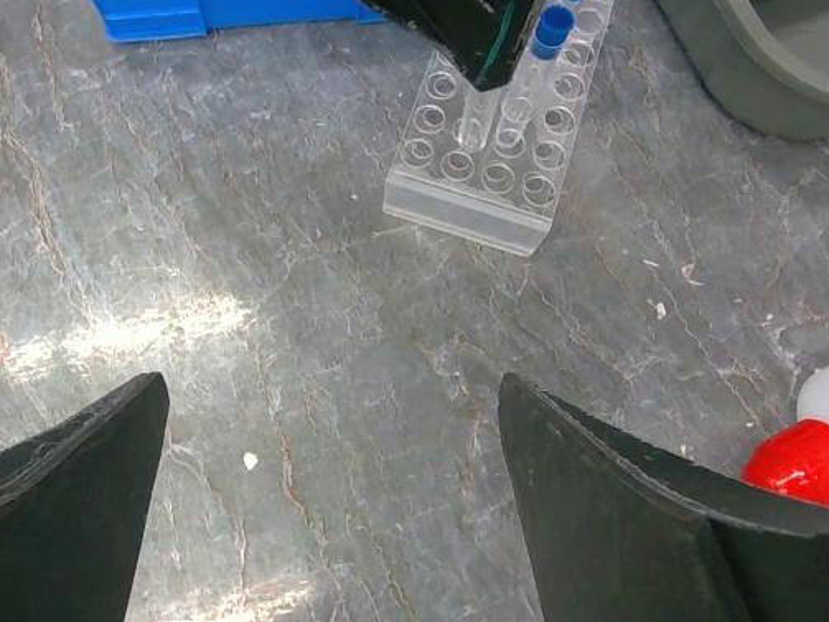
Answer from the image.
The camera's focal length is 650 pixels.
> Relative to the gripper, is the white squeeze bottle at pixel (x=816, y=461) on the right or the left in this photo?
right
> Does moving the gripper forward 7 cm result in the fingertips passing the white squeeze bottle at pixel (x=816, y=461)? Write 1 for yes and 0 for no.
1
